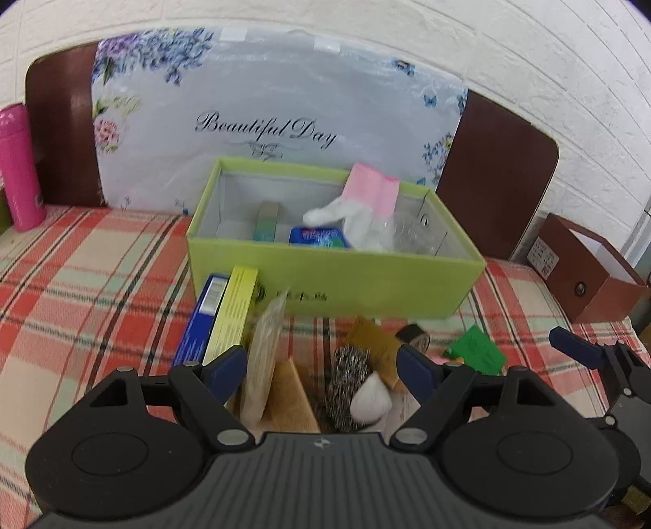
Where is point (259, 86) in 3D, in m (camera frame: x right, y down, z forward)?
(-0.072, -0.218, 0.295)

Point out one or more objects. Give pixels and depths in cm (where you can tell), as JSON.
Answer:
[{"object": "lime green box", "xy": [366, 280], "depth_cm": 27.4}, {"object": "clear plastic cup", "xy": [411, 234]}, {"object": "sponge", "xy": [293, 402], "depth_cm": 19.8}, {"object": "steel scourer", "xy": [350, 377], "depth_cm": 21.3}, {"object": "brown open box", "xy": [590, 269]}, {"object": "yellow box", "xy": [234, 309], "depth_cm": 20.5}]

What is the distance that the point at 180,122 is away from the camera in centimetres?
31.1

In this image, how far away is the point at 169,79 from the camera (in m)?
0.27

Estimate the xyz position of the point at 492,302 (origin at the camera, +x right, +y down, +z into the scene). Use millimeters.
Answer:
(238, 39, 372)

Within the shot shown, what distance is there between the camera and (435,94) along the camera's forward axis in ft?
1.01

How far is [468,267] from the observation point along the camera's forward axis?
0.880 feet

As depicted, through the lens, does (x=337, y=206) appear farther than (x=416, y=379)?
Yes

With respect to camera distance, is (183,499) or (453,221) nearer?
(183,499)

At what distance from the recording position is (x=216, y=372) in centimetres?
10.7

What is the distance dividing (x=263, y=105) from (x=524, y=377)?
1.168ft

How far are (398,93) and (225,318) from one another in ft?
1.03

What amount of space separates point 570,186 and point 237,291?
1.987 feet

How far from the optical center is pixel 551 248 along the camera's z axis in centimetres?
43.1

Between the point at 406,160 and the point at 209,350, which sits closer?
the point at 209,350

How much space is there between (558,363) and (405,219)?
0.31m

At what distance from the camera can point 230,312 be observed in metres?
0.20

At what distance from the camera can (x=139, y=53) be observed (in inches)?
9.48
